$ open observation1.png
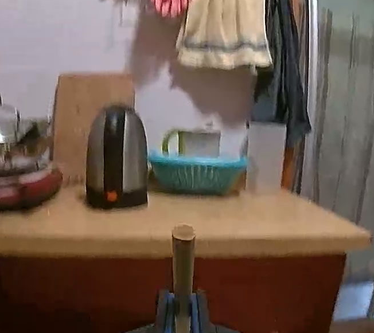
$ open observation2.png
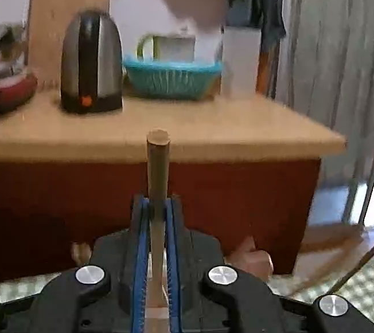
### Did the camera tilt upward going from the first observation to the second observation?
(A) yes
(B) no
B

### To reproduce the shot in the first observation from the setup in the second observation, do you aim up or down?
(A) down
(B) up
B

